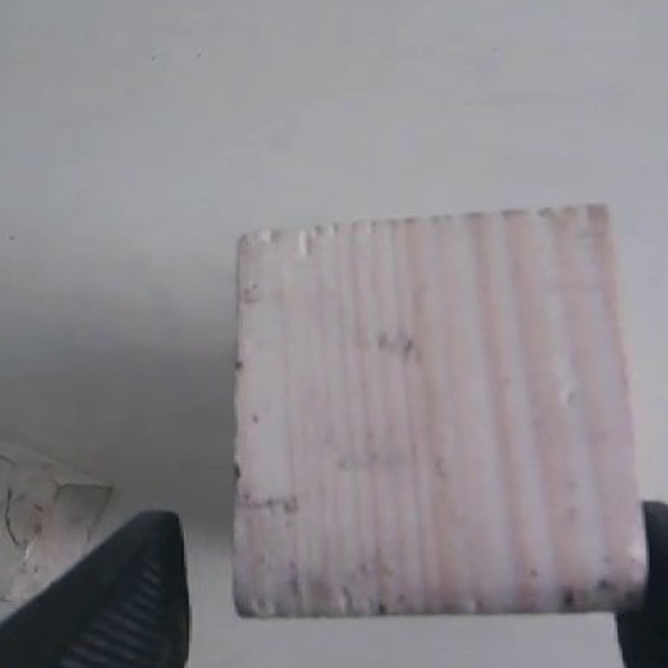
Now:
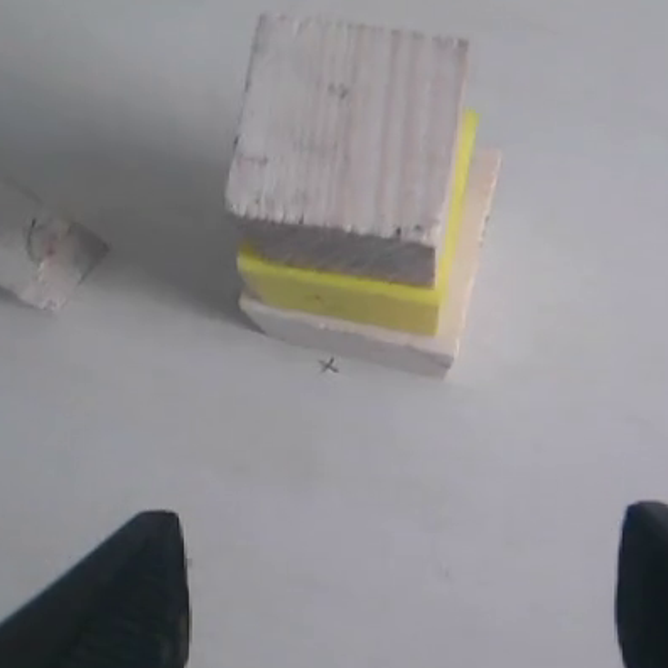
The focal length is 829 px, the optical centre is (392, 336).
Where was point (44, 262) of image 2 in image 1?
[31, 543]
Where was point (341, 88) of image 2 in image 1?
[401, 339]
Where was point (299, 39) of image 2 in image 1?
[309, 267]
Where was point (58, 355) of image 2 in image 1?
hidden
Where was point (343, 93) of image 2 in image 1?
[406, 347]
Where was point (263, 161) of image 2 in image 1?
[291, 503]
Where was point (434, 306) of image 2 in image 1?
hidden
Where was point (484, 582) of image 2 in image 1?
out of view
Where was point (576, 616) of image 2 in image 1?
out of view
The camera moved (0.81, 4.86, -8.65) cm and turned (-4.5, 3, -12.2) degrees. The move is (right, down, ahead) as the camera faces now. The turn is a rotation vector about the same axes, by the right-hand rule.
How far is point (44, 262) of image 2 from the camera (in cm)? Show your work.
In image 1: (31, 543)
Lens distortion: small
Corrected for the turn = (31, 543) rotated by (4.5, -3, 12.2) degrees = (-46, 394)
Shift in y = 394 - 262 = 132 px
Pixels from centre = 394 - 336 = 58 px
Depth = (focal length × move down - pixels from centre × move ahead) / shift = (829 × 4.86 - 58 × (-8.65)) / 132 = (4028.94 - (-501.7)) / 132 = 4530.64 / 132 = 34.3 cm
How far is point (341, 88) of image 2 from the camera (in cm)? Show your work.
In image 1: (401, 339)
Lens distortion: small
Corrected for the turn = (401, 339) rotated by (4.5, -3, 12.2) degrees = (364, 271)
Shift in y = 271 - 88 = 183 px
Pixels from centre = 271 - 336 = -65 px
Depth = (focal length × move down - pixels from centre × move ahead) / shift = (829 × 4.86 - (-65) × (-8.65)) / 183 = (4028.94 - 562.25) / 183 = 3466.69 / 183 = 18.9 cm
